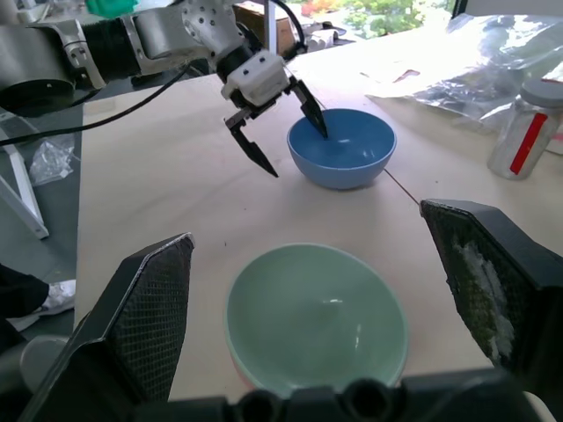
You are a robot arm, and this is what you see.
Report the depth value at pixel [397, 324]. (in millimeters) Maybe 247mm.
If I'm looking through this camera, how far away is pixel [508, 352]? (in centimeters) Depth: 6.6cm.
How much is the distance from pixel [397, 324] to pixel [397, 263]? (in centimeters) Looks like 10.6cm.
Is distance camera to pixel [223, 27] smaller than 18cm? no
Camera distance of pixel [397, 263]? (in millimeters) It's about 343mm away.
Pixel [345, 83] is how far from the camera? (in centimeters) It's roughly 66.9cm from the lens.
